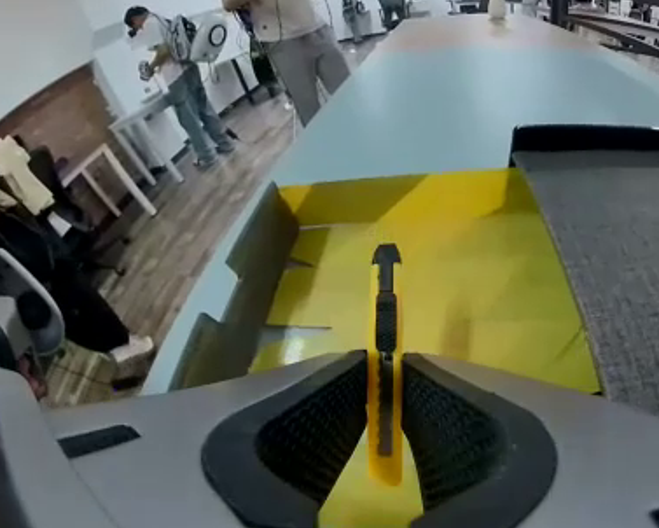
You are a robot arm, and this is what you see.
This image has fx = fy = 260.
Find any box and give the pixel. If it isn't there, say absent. 471,264
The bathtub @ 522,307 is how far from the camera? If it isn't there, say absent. absent
